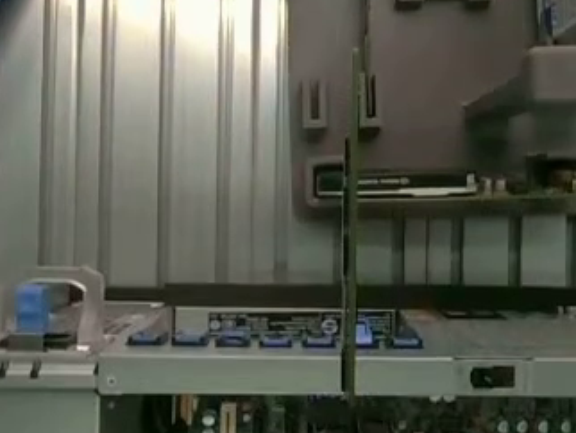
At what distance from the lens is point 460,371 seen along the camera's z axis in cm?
30.7

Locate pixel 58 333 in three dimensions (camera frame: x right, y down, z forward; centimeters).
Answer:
(-10.5, 5.4, 32.8)

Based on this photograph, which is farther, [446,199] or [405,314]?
[405,314]

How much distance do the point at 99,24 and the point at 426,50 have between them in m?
0.22

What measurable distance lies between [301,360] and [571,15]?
0.26 metres

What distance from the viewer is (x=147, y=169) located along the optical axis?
1.562 feet

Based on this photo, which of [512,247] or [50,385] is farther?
[512,247]

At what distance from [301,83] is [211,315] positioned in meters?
0.16

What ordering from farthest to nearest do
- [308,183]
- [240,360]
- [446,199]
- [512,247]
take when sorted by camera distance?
1. [512,247]
2. [308,183]
3. [446,199]
4. [240,360]

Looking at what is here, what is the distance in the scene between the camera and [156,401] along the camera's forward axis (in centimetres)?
40.9

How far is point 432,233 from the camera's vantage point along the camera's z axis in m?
0.47

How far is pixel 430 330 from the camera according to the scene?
1.257 ft

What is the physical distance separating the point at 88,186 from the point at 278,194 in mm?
127

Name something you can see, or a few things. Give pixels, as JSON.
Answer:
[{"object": "ram", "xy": [347, 263]}]

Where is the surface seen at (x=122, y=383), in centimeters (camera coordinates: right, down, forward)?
(-7.1, 7.2, 30.9)

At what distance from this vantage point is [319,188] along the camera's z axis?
0.41m

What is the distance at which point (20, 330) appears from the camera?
1.036ft

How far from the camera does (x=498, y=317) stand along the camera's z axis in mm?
431
